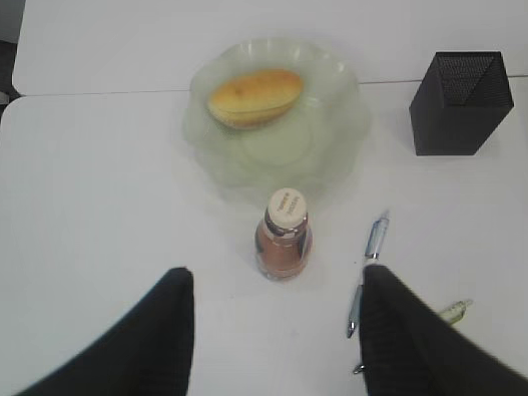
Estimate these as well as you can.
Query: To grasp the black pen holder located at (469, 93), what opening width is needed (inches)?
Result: 4.6
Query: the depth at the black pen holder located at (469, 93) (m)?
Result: 0.603
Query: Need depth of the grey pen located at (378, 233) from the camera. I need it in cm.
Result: 55.4
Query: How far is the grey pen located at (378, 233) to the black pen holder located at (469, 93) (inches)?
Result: 8.2
